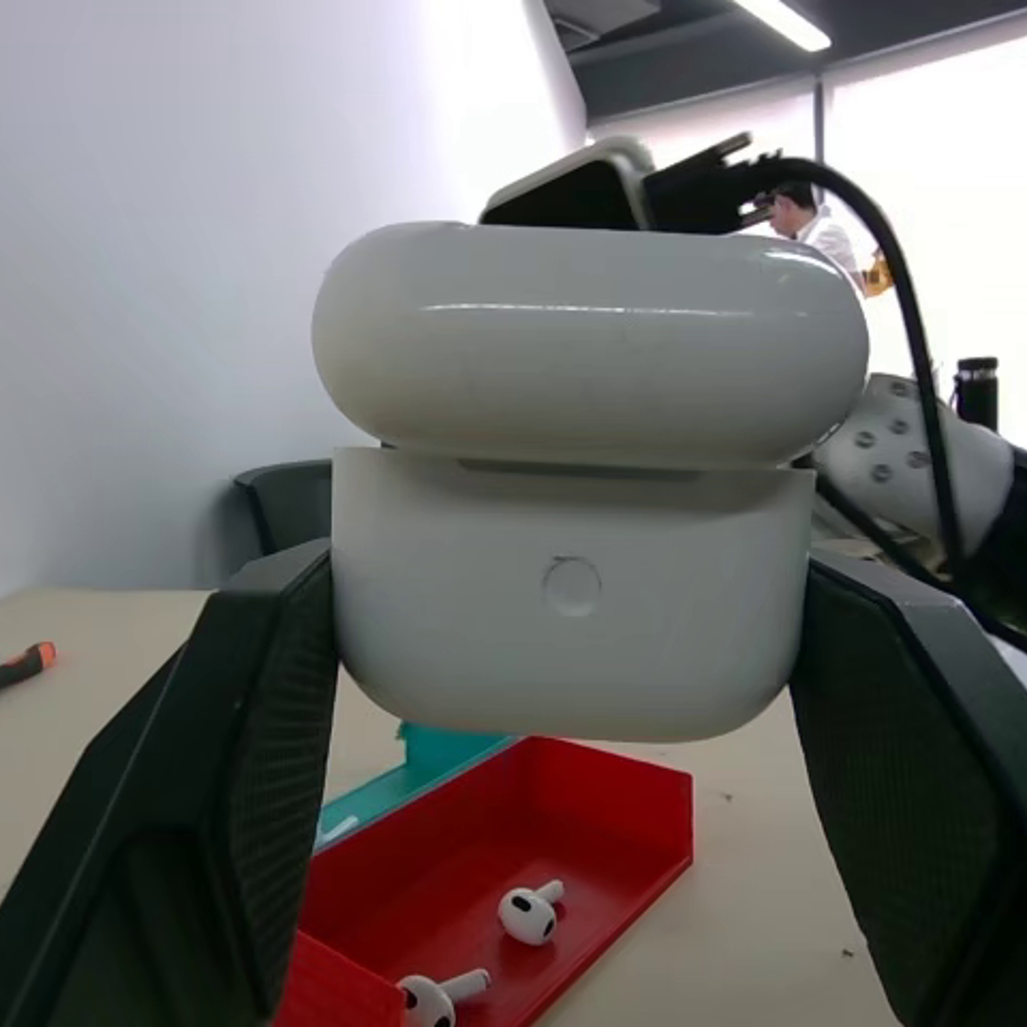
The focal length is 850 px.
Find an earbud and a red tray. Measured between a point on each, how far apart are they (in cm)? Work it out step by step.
Earbud: pixel (525, 910), depth ≈ 28.3 cm
Red tray: pixel (401, 903), depth ≈ 31.2 cm
Gap across the image ≈ 4.6 cm
Depth gap = 31.2 - 28.3 = 2.9 cm
Total distance = √(gap across the image² + depth gap²) = √(4.6² + 2.9²) = 5.4 cm
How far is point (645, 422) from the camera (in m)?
0.077
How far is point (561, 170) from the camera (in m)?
0.212
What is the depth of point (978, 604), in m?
0.274
